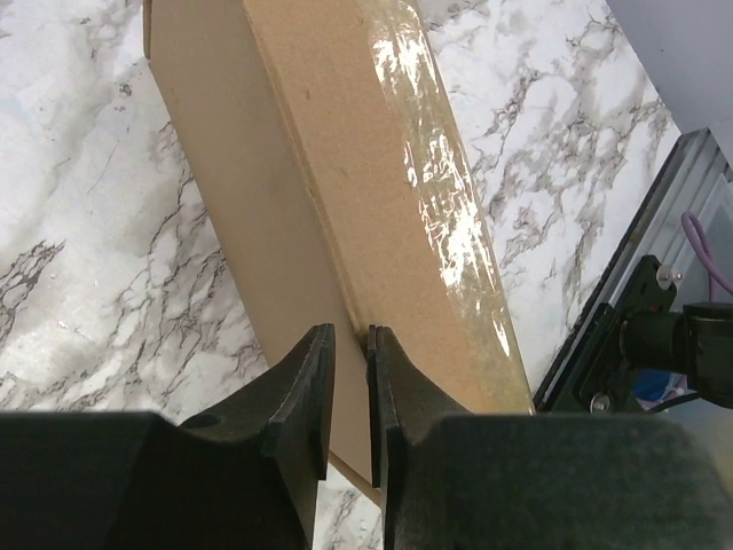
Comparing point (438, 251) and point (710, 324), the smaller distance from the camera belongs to point (438, 251).
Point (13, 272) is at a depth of 0.25 metres.
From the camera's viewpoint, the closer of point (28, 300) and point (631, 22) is point (28, 300).
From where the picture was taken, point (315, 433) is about 0.10 metres away.
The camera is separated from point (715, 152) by 0.59 metres.
